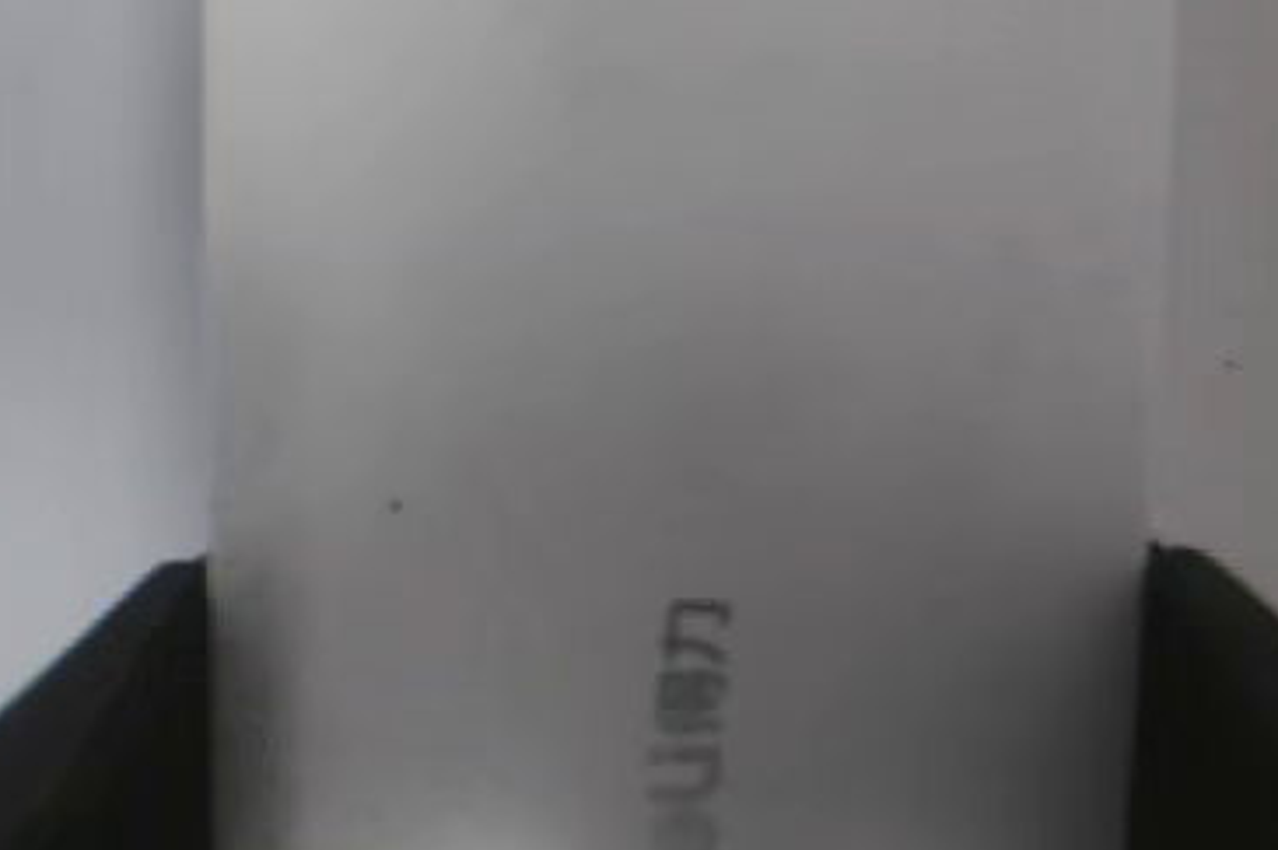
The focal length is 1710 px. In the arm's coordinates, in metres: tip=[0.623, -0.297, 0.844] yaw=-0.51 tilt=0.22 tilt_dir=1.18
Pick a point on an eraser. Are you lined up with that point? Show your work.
Eraser: pixel (684, 236)
Spot straight below the gripper: (674, 670)
Offset right in the picture ≈ 0.000 m
Offset up in the picture ≈ 0.032 m
Picture right, in the arm's axes = (cos(yaw), sin(yaw)) = (cos(-0.51), sin(-0.51)) = (0.873, -0.488)
Picture up, in the arm's axes = (-sin(yaw), cos(yaw)) = (0.488, 0.873)
Move = offset right * picture right + offset up * picture up = 0.000 * (0.873, -0.488) + 0.032 * (0.488, 0.873) = (0.016, 0.028) m
New position = tip + move = (0.623, -0.297) + (0.016, 0.028) = (0.639, -0.269) m
Length of the move = sqrt(0.016^2 + 0.028^2) = 0.032 m
Lined up (within 0.02 m)? 0.032 >= 0.02, so no
